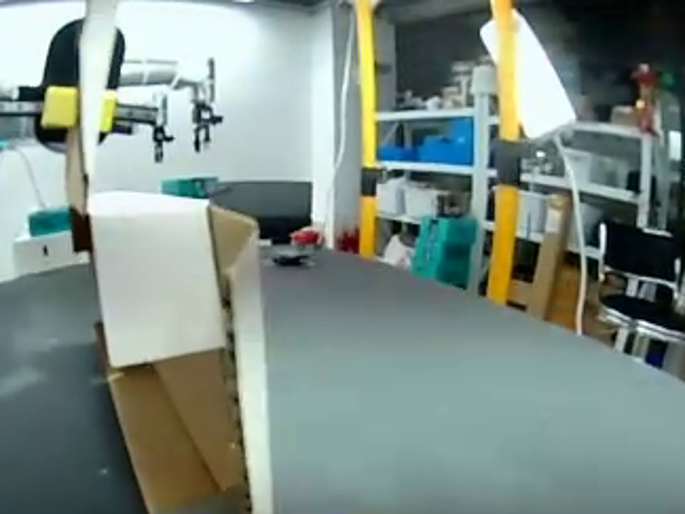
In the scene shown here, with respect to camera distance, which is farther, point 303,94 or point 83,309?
point 303,94

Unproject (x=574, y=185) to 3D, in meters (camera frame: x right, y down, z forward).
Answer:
(0.377, -0.133, 0.647)

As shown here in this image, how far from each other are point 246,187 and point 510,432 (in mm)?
1350

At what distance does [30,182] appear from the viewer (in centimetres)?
241.8

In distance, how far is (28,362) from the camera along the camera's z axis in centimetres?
30.8

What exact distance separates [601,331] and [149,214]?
2.554 m

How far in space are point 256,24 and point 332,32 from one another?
64.3 cm

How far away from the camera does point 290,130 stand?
3.682 m

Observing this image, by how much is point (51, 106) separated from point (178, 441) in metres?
0.224

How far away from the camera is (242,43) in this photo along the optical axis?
10.928ft

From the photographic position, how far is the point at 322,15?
3622 mm

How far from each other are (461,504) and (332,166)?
3644 millimetres

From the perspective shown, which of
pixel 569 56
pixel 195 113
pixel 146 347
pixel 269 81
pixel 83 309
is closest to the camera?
pixel 146 347

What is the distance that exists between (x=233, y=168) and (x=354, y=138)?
1.087m

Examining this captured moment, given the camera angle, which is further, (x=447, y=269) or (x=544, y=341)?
(x=447, y=269)

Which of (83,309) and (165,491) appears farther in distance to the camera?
(83,309)

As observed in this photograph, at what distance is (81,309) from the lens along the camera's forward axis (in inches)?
18.04

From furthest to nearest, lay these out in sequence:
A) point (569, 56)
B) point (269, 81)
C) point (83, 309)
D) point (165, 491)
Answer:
point (269, 81) → point (569, 56) → point (83, 309) → point (165, 491)

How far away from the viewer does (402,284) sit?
66.8 cm

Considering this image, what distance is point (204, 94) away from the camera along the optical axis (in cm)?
150.6

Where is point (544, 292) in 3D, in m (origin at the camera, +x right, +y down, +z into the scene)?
(1.139, 0.145, 2.309)

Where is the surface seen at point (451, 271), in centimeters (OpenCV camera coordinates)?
(70.3, 7.4, 280.9)

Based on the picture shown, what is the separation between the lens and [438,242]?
8.863 feet
